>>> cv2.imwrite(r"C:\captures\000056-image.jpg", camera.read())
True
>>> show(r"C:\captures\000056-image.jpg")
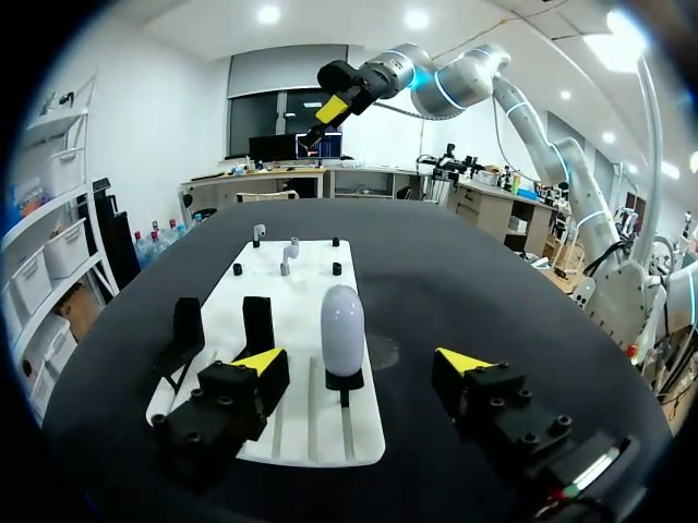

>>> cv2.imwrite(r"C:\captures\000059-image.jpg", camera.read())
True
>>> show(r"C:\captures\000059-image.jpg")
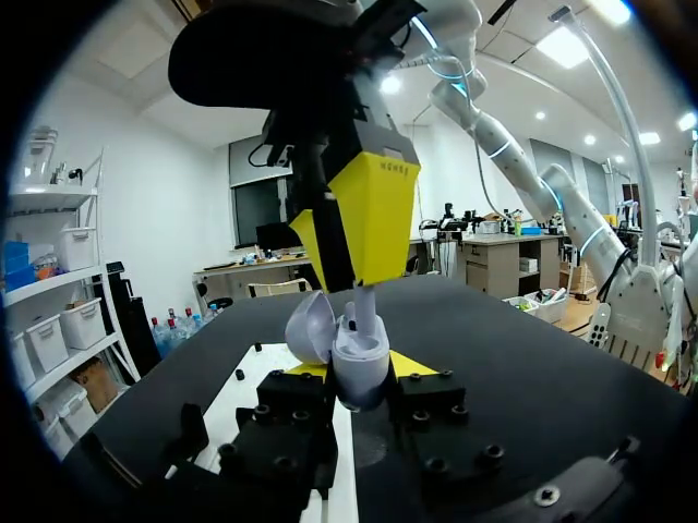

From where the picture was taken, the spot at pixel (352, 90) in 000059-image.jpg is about 0.06 metres away.
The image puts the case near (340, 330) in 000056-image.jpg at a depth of 0.11 metres.
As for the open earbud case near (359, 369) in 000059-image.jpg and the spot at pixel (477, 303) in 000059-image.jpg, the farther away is the spot at pixel (477, 303) in 000059-image.jpg.
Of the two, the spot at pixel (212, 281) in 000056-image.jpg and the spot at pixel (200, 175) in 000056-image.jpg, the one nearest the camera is the spot at pixel (212, 281) in 000056-image.jpg.
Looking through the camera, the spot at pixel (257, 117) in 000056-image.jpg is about 2.32 metres away.
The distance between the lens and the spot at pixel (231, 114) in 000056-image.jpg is 2.25 metres.
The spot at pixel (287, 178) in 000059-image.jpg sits 2.87 metres from the camera.
